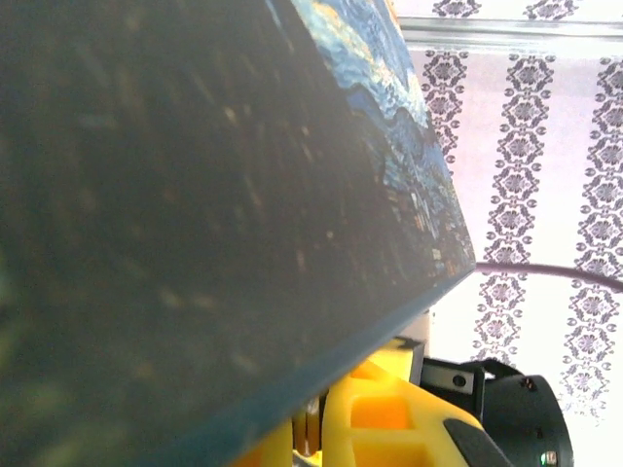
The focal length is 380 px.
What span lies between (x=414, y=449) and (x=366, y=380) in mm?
19

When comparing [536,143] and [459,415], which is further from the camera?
[536,143]

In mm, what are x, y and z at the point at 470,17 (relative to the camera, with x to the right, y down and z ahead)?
(268, -356, 614)

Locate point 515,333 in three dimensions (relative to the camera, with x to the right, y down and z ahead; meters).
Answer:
(0.338, 0.155, 0.610)

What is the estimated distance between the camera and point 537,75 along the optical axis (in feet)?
2.047

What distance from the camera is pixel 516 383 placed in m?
0.233

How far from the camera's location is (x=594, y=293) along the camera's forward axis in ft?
1.940

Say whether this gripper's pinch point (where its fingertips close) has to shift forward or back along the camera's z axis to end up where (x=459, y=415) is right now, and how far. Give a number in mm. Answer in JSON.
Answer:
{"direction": "back", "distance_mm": 28}

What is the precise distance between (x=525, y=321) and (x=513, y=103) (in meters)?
0.357

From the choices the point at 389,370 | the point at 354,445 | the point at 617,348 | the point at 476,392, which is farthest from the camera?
the point at 617,348

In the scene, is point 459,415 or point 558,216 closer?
point 459,415

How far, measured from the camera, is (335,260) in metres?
0.065

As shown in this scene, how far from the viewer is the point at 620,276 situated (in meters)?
0.587

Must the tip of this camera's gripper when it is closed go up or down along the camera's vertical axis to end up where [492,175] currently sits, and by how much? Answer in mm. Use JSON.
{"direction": "up", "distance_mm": 135}

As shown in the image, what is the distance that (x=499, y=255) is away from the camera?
62.1 centimetres

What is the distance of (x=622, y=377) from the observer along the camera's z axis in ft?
1.899

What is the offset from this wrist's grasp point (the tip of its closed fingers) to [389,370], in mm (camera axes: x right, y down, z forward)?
(27, 9, 31)

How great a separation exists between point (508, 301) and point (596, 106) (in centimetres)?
34.1

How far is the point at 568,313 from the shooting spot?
1.958 feet

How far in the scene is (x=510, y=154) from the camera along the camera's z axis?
2.055ft

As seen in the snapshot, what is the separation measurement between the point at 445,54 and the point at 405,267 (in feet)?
2.241

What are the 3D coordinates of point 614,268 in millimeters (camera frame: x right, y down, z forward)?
(481, 49, 588)

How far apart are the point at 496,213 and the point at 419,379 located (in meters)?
0.551

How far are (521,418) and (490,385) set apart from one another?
0.079 ft

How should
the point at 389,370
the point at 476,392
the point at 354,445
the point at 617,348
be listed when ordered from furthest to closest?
the point at 617,348, the point at 476,392, the point at 389,370, the point at 354,445

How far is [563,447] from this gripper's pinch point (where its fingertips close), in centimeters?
19.6
